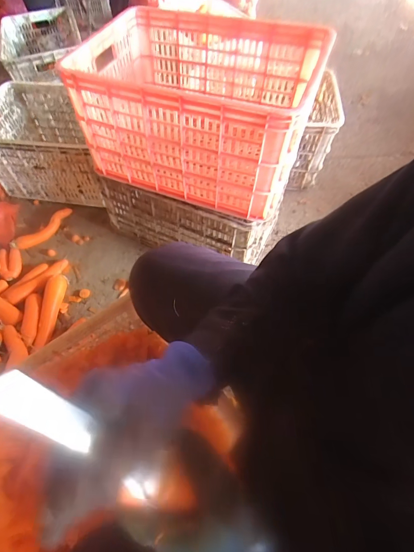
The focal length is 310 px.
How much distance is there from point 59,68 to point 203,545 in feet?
2.67

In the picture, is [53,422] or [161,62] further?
[161,62]

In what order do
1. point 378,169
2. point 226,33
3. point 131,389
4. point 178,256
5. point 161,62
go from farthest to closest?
point 378,169 > point 161,62 > point 226,33 > point 178,256 > point 131,389

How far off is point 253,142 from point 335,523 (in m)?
0.55

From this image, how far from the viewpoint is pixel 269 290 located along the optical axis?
0.38m

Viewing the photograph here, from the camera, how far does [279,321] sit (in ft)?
1.19

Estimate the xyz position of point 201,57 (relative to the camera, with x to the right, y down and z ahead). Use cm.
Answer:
(-1.7, -63.2, 83.0)

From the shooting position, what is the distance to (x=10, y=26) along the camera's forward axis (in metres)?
1.70

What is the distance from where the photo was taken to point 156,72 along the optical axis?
0.90 meters

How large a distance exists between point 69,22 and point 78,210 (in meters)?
1.69

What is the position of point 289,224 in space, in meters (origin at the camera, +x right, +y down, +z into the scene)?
(0.299, -0.196, 1.156)

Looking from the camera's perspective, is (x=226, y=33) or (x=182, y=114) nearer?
(x=182, y=114)

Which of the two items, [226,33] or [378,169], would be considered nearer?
[226,33]

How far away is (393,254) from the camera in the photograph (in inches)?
10.68

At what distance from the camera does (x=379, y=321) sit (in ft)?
0.97

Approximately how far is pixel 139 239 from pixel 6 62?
4.004 ft

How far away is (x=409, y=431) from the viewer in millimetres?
267

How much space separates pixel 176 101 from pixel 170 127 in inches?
2.83

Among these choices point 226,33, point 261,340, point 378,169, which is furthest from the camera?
point 378,169

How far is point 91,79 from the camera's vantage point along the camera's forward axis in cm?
57.6

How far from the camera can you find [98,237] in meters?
1.11

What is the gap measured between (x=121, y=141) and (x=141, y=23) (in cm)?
43.3

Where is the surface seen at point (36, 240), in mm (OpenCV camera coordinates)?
(-638, -136, 1079)
